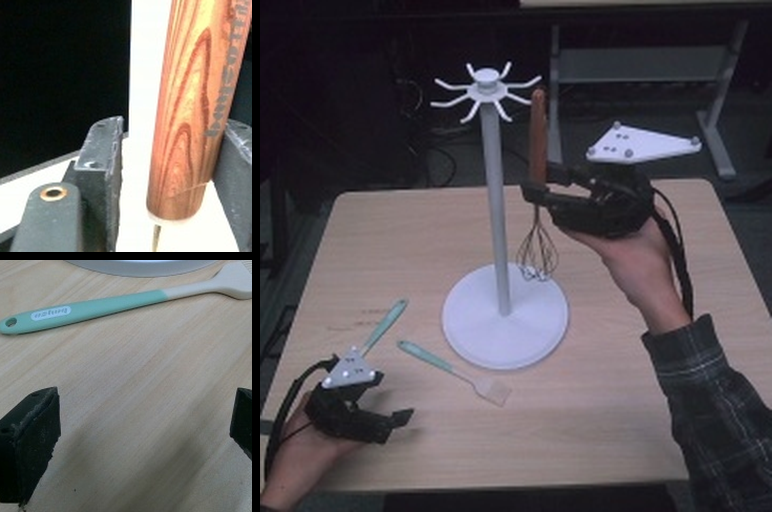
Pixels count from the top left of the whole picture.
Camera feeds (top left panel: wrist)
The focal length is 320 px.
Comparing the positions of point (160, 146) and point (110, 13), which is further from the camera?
point (110, 13)

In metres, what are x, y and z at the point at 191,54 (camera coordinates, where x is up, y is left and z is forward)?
(0.019, -0.017, 0.082)

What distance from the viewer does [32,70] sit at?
111.5 cm

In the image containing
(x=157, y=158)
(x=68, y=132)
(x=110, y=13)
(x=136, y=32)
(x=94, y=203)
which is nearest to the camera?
(x=94, y=203)

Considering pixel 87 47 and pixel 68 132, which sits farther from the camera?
pixel 68 132

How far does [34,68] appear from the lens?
1.119m

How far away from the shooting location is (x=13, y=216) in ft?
1.598

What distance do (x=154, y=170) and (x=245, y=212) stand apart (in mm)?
34

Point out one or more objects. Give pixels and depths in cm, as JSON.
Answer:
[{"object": "handle", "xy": [200, 81], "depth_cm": 8.4}]

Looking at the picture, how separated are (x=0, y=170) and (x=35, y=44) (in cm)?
49.9

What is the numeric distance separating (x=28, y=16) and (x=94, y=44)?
0.921 feet

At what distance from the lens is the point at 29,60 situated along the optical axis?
3.591ft

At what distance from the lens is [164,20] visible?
0.122 meters

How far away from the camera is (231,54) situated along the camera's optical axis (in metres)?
0.081

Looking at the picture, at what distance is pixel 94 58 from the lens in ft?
4.099

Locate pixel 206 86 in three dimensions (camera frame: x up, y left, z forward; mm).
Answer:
(11, -22, 85)

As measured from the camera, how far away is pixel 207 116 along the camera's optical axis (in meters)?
0.089

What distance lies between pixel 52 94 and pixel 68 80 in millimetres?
83
